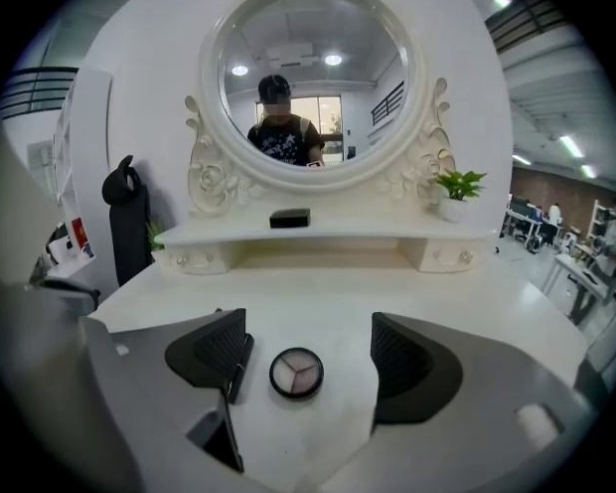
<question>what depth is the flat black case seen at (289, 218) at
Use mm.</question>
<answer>~232mm.</answer>
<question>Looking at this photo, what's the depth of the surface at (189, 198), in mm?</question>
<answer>~331mm.</answer>
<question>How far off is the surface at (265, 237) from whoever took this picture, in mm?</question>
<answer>~235mm.</answer>
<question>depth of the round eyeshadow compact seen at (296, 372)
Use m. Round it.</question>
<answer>~0.11m.</answer>
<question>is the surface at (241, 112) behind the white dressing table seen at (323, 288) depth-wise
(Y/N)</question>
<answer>Y.</answer>
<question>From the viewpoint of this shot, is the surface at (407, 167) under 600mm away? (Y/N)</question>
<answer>Y.</answer>
